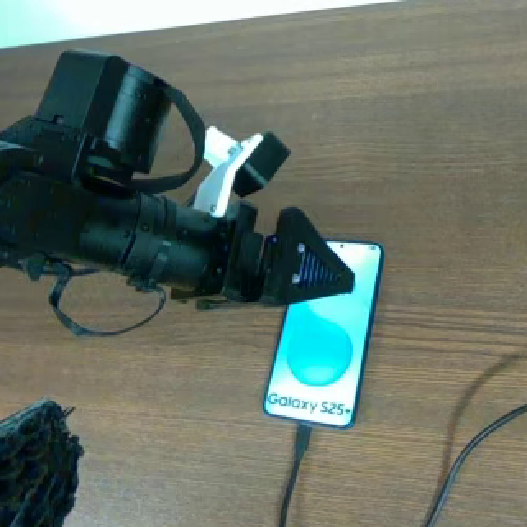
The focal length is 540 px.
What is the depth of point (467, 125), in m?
0.53
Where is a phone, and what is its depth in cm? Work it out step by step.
Position in the image: (312, 393)
Opposite edges: (284, 322), (368, 338)
Apparent size = sqrt((368 - 284)^2 + (338 - 322)^2) = 86 px
True size ≈ 7.3 cm
Distance from the camera = focal length * true size / apparent size = 540 * 7.3 / 86 = 45.8 cm
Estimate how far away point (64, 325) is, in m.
0.49
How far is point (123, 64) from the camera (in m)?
0.31
